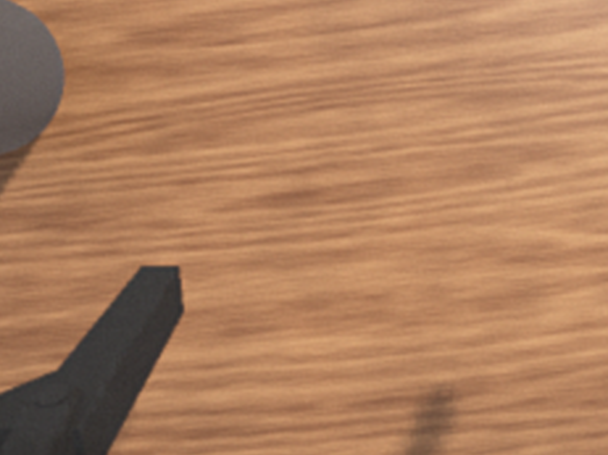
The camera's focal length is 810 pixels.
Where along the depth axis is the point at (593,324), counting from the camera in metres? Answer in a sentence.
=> The range from the camera to the point at (593,324) is 0.275 m.
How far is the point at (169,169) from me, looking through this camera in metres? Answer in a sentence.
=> Relative to the camera, the point at (169,169) sits at a depth of 0.291 m.
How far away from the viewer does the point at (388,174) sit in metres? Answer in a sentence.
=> The z-distance from the camera to the point at (388,174) is 0.279 m.
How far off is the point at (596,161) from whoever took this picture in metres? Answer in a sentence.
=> The image puts the point at (596,161) at a depth of 0.266 m.
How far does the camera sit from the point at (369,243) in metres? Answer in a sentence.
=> The camera is separated from the point at (369,243) by 0.284 m.
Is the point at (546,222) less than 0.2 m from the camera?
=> no
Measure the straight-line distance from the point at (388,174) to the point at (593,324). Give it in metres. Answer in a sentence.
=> The direct distance between the point at (388,174) and the point at (593,324) works out to 0.089 m.
